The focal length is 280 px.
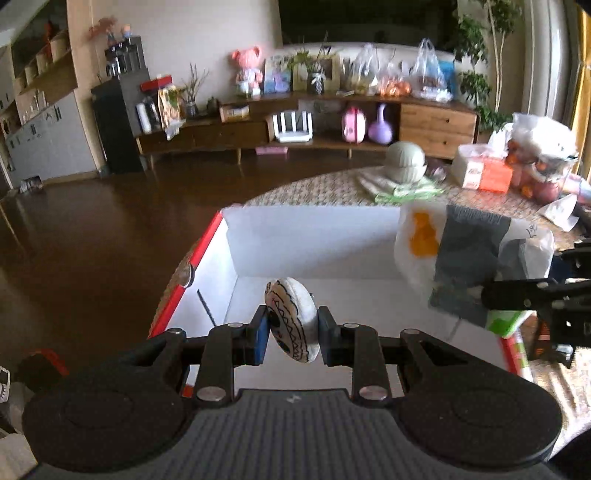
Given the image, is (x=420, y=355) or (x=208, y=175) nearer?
(x=420, y=355)

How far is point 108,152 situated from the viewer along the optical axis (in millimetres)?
2092

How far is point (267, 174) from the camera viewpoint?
180.1cm

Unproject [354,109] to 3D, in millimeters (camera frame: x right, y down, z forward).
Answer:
(384, -864, 1569)

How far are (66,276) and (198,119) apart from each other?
1.434 m

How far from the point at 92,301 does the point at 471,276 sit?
1.460 metres

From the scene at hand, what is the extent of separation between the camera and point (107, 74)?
5.468 feet

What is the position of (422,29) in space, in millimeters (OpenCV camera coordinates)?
(818, -1371, 1201)

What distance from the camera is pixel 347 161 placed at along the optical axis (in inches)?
71.30

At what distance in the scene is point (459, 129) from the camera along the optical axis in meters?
1.361

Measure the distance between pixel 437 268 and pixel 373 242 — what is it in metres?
0.160

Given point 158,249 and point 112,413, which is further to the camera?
point 158,249

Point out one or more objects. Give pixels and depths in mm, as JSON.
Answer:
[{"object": "low wooden cabinet", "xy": [332, 121], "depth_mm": 1830}, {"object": "woven mat", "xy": [332, 185], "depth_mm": 568}, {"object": "white round disc", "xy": [292, 319], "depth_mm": 129}, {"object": "open box", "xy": [296, 229], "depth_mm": 322}]

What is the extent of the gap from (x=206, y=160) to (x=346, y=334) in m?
2.244

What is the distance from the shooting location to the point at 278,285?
5.38 inches

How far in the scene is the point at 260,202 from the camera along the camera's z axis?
538 mm

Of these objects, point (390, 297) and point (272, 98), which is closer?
point (390, 297)

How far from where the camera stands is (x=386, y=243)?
12.40 inches
